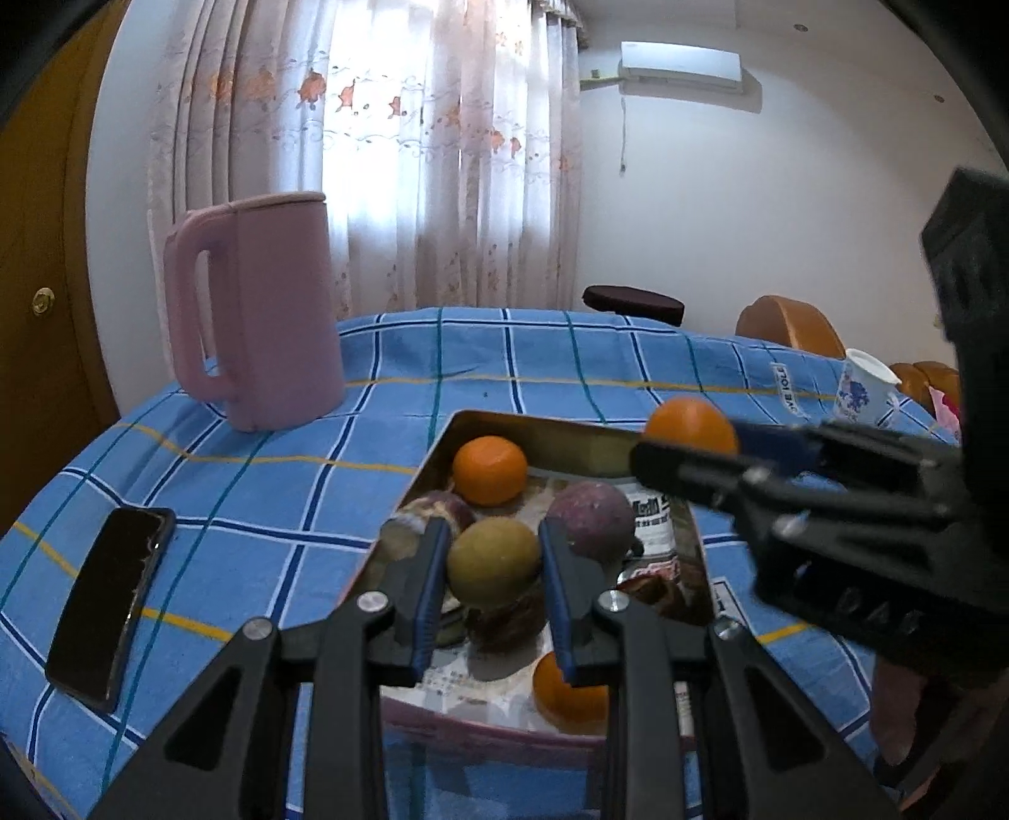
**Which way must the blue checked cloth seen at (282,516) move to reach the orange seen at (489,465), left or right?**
Right

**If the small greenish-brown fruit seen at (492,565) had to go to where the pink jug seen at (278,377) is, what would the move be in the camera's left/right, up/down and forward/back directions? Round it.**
Left: 0.19 metres, up: 0.08 metres and forward: 0.20 metres

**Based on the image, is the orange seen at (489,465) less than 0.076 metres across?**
Yep

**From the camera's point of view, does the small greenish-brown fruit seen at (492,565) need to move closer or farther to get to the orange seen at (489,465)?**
Farther

